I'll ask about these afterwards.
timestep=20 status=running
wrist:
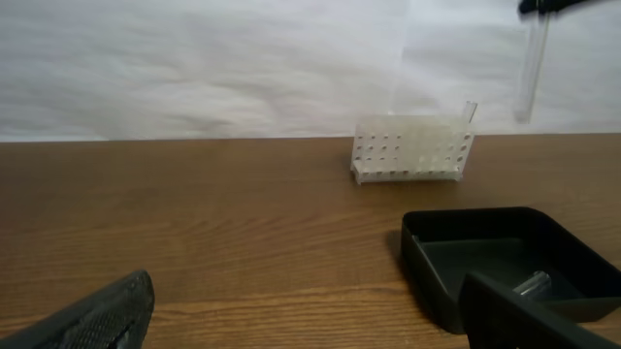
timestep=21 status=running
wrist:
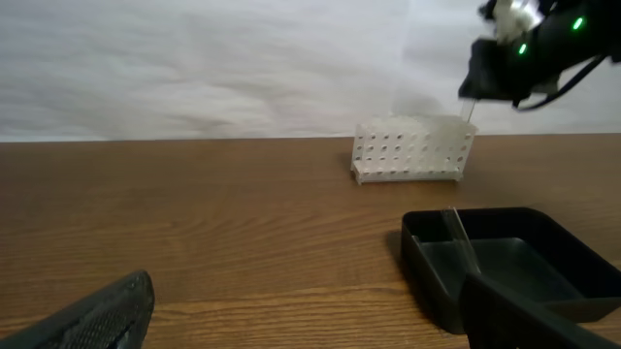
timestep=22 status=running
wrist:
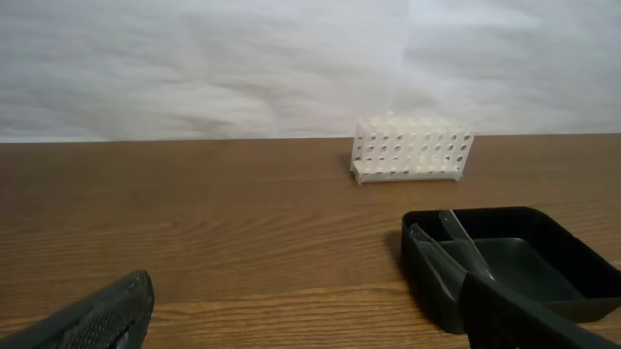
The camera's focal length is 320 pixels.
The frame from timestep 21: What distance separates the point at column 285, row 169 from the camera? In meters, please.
Approx. 0.531 m
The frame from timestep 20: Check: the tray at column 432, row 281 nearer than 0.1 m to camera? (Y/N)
N
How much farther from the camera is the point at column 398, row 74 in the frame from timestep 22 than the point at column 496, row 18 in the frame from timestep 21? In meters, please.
0.248 m
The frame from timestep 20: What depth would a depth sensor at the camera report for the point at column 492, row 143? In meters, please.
Approx. 0.671 m
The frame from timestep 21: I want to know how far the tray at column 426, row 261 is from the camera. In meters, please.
Approx. 0.303 m
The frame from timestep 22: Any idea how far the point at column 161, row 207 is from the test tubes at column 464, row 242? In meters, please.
Approx. 0.389 m
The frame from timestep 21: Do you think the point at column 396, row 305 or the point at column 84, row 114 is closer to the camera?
The point at column 396, row 305
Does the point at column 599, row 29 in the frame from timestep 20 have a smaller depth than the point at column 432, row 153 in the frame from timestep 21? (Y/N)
N
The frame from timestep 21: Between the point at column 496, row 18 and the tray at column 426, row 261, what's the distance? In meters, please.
Approx. 0.293 m
